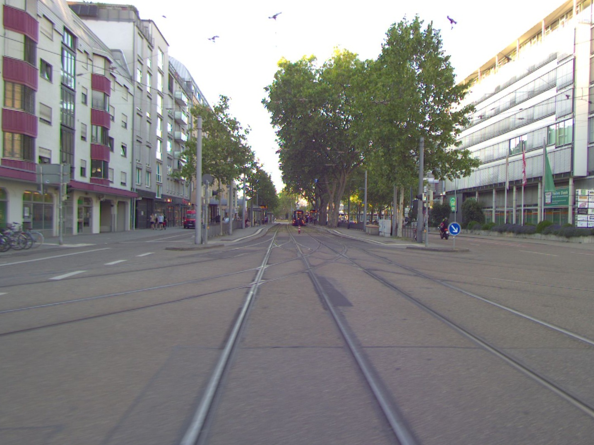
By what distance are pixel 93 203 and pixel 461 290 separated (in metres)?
33.4

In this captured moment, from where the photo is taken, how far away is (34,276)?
389 inches

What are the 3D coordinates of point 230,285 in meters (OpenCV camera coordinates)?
(-1.48, 1.36, 9.22)

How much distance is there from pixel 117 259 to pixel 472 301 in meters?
11.6

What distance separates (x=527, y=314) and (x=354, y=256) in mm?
9659

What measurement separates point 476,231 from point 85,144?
4262 centimetres

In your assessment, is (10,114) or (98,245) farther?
(10,114)

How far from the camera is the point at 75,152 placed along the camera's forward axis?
3160 cm

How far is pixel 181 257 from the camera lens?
1477 centimetres

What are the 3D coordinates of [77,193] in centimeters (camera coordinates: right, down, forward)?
(-1706, -218, 3207)

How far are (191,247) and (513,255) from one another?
48.0 ft

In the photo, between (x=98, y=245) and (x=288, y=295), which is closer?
(x=288, y=295)

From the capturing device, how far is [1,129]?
76.1 feet

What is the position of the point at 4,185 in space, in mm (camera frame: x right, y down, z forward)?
(-16677, -2044, 23645)

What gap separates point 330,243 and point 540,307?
666 inches

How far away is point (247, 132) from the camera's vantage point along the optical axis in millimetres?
29240

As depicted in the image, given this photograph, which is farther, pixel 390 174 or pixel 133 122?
pixel 133 122

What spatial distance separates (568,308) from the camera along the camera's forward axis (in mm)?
7288

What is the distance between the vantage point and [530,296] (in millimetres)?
8501

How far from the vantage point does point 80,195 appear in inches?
1297

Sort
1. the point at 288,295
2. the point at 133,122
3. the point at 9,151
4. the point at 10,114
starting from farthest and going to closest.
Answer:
the point at 133,122
the point at 9,151
the point at 10,114
the point at 288,295

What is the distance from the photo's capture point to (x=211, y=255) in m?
15.8

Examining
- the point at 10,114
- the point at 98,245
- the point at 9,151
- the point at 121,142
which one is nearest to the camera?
the point at 98,245
